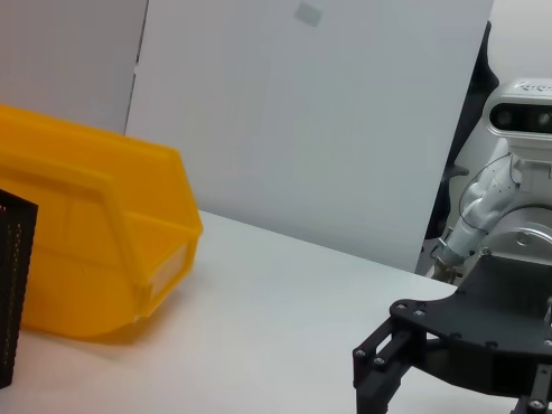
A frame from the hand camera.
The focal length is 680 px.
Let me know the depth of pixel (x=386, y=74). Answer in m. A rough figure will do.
0.80m
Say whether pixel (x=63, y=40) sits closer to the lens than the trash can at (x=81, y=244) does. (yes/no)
no
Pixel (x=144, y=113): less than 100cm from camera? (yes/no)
yes
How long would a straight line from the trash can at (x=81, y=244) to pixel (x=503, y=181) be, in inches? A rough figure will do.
64in
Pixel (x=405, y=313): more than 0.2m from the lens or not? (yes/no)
yes
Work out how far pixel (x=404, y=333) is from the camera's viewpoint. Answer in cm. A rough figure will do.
35cm
